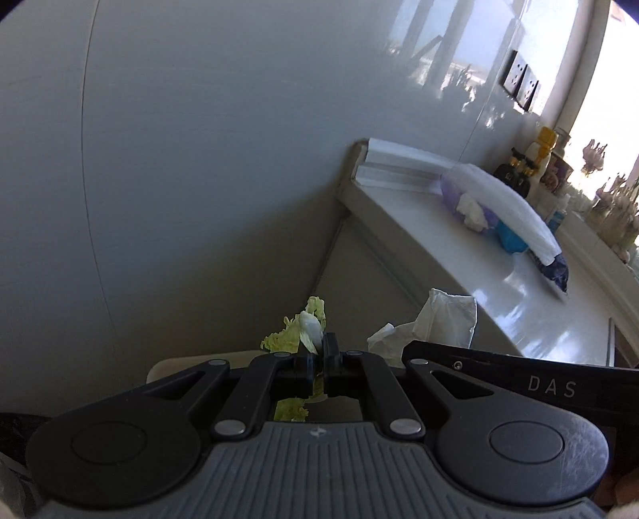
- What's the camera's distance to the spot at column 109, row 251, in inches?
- About 9.2 inches
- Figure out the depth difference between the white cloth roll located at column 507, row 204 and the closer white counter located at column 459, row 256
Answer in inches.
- About 3.1 inches
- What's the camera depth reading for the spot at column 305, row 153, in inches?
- About 11.5 inches
